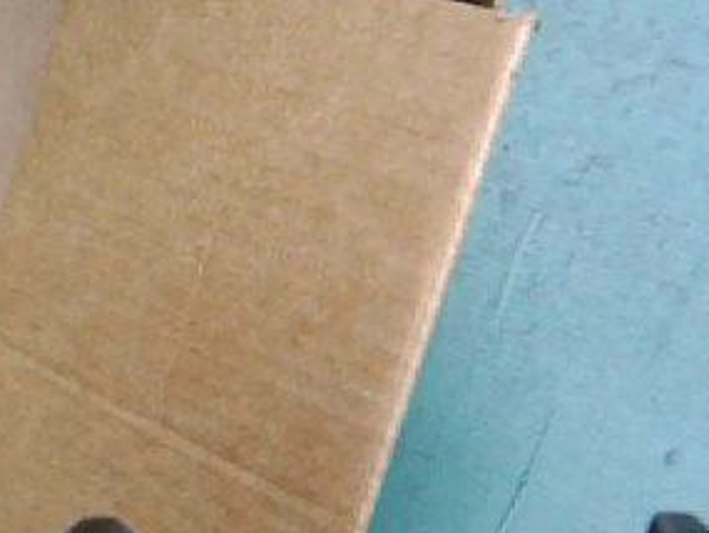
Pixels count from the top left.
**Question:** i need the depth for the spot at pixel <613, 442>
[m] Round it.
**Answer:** approximately 0.30 m

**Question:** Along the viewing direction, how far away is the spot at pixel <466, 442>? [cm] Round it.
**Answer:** approximately 30 cm

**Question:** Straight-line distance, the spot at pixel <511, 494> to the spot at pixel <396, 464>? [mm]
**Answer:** approximately 29 mm

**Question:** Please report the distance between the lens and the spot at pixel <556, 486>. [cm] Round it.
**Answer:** approximately 30 cm

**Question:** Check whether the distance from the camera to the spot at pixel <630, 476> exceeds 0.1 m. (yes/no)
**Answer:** yes

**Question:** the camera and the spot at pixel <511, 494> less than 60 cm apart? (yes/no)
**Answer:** yes

